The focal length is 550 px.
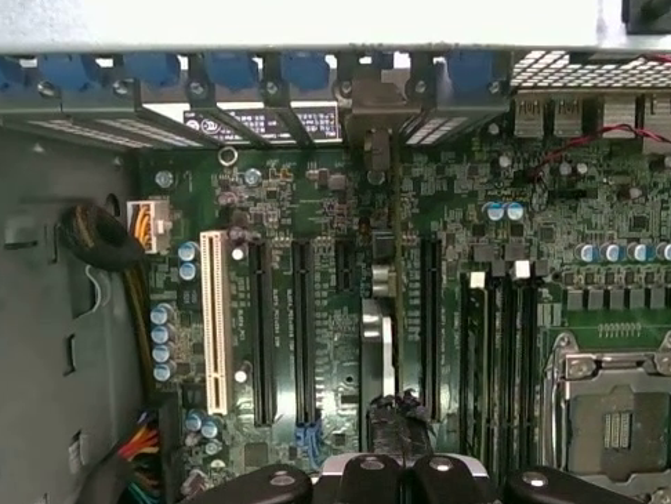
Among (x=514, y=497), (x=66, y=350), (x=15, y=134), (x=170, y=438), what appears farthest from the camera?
(x=170, y=438)

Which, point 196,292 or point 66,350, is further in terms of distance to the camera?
point 196,292

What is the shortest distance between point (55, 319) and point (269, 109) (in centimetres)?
11.3

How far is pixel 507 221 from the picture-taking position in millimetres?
258

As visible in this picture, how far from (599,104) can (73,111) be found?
0.663 feet

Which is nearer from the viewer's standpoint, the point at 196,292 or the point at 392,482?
the point at 392,482

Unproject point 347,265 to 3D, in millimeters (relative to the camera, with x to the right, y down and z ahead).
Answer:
(6, 7, 261)

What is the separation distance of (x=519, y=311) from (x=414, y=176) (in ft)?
0.273

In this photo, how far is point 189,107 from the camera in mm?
155

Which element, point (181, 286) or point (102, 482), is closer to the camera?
point (102, 482)

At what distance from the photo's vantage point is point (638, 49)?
10.8 centimetres

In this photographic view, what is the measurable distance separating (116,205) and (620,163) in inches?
9.40

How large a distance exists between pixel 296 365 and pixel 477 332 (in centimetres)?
8.9

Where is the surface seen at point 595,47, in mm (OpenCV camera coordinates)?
(53, -42, 108)

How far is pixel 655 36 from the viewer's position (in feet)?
0.352

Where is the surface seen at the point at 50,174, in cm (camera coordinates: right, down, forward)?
(-10.1, -2.7, 19.9)

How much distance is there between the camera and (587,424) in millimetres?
264

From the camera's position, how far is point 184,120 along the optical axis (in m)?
0.182

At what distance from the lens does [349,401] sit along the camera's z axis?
26.9cm

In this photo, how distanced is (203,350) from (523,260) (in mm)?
161

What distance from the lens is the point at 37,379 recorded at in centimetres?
19.1

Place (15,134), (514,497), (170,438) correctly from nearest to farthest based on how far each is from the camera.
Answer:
(514,497) < (15,134) < (170,438)

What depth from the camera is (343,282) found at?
0.857ft
